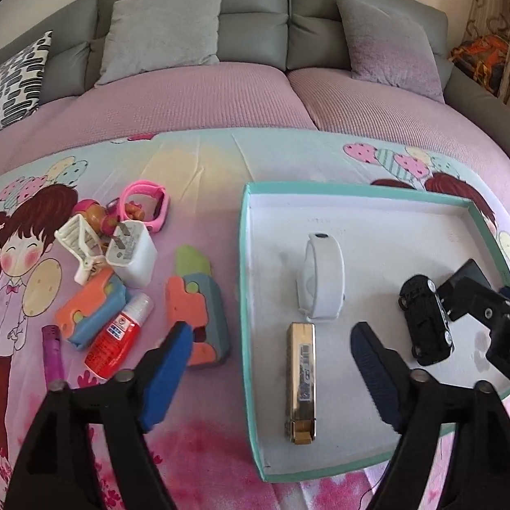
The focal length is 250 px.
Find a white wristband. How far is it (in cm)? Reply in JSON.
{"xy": [322, 279], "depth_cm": 15.4}
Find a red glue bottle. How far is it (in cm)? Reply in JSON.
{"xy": [120, 336], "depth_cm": 15.2}
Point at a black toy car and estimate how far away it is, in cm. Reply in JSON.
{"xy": [427, 320], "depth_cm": 16.3}
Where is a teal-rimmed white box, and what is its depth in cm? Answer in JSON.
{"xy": [245, 305], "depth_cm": 16.1}
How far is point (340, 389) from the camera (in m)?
0.156
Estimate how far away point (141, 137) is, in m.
0.320
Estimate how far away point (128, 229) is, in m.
0.177
